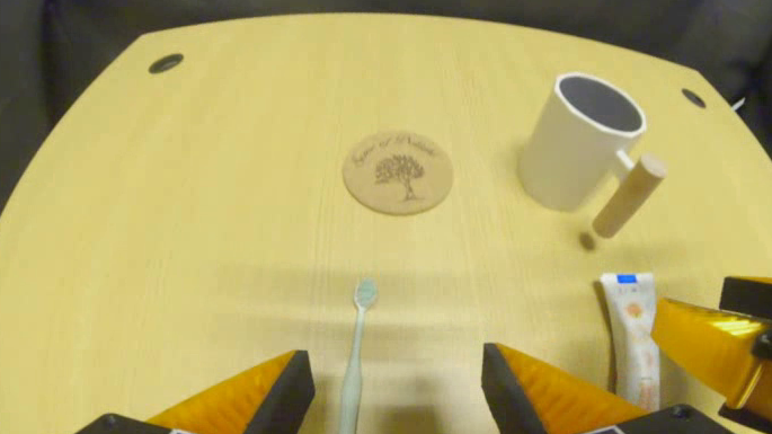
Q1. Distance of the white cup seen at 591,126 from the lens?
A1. Depth: 21.9cm.

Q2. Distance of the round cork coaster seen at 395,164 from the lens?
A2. Depth: 30.9cm.

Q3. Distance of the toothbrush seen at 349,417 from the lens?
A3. Depth: 18.6cm.

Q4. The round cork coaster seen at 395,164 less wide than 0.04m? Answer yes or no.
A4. no

